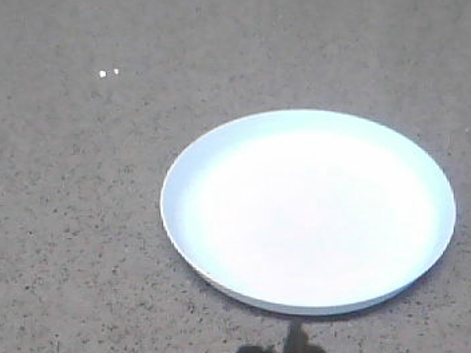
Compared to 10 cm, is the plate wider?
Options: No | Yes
Yes
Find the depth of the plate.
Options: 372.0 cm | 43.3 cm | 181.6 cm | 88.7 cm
43.3 cm
